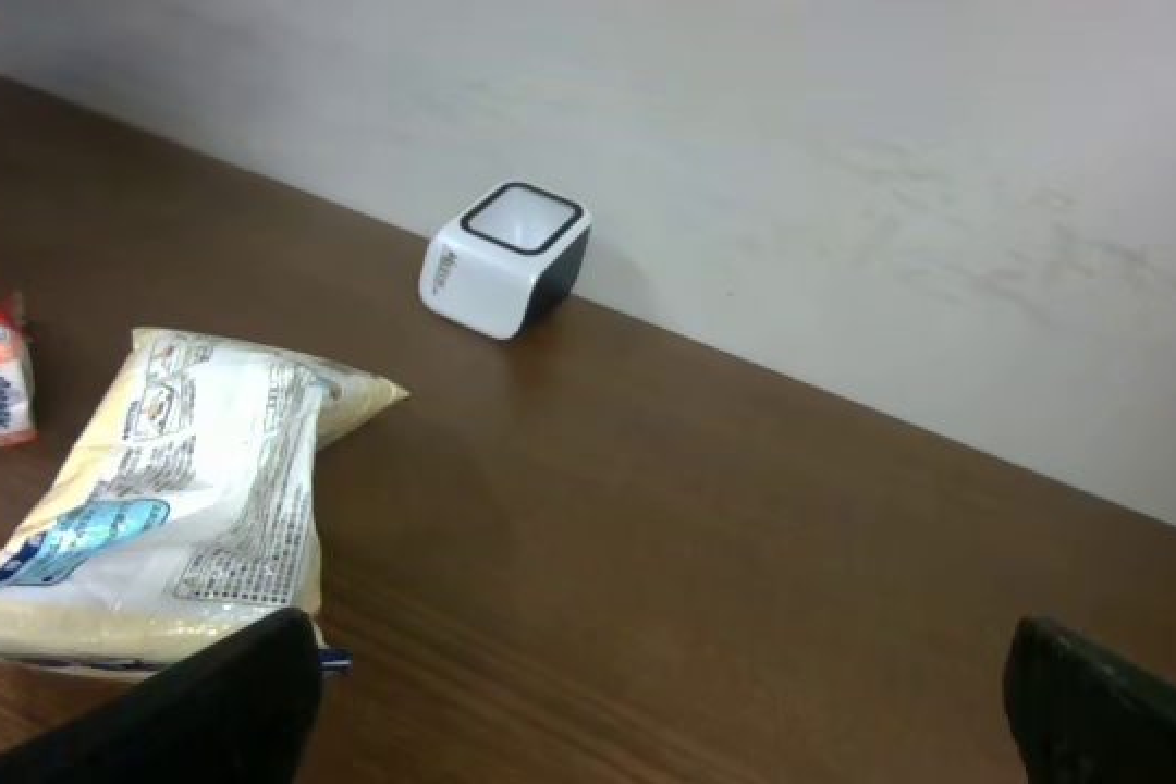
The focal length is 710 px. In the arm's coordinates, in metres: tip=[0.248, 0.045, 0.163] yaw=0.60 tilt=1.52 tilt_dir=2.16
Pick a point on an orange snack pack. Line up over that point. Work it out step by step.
Orange snack pack: at (9, 390)
Where the gripper would land: below the picture
Error right in the picture ≈ -0.261 m
Error up in the picture ≈ 0.204 m
Picture right, in the arm's axes = (cos(yaw), sin(yaw)) = (cos(0.60), sin(0.60)) = (0.825, 0.565)
Picture up, in the arm's axes = (-sin(yaw), cos(yaw)) = (-0.565, 0.825)
Move = error right * picture right + error up * picture up = -0.261 * (0.825, 0.565) + 0.204 * (-0.565, 0.825) = (-0.331, 0.021) m
Goal = tip + move = (0.248, 0.045) + (-0.331, 0.021) = (-0.083, 0.066) m
Distance to move = sqrt((-0.331)^2 + 0.021^2) = 0.332 m
Lined up to begin with (within 0.02 m)? 0.332 >= 0.02, so no
